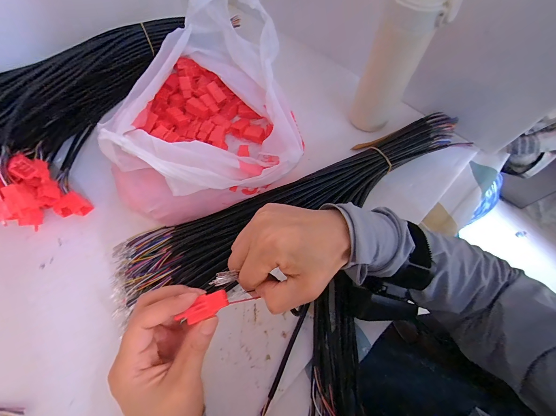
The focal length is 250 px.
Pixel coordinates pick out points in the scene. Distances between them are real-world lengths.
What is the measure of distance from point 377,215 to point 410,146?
0.183m

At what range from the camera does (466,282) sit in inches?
9.92

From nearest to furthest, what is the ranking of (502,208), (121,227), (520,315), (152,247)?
(520,315) → (152,247) → (121,227) → (502,208)

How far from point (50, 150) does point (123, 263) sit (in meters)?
0.206

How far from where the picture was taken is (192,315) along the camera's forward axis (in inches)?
7.36

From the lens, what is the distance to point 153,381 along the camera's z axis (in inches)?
6.86

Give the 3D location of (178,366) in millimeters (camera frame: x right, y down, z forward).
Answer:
(-72, 116, 182)

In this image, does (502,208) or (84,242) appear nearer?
(84,242)

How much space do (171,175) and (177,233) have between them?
8.9 cm

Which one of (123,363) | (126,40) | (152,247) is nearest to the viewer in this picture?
(123,363)

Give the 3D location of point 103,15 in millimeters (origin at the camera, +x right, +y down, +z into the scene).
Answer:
(-352, -388, 501)

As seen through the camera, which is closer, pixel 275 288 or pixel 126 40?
pixel 275 288

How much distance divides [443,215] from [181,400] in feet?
1.216

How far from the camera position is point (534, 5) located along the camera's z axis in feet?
0.799

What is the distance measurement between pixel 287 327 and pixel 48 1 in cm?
70.1

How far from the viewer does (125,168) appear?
0.959 ft

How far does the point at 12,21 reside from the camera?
0.443 metres

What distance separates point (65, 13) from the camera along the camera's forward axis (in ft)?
1.574

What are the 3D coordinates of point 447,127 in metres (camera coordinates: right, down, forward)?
(0.252, -0.119, 0.370)

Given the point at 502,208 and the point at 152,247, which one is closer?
the point at 152,247

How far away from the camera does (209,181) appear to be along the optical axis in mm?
283

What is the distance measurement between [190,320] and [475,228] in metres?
1.487

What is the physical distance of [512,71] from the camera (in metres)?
0.302
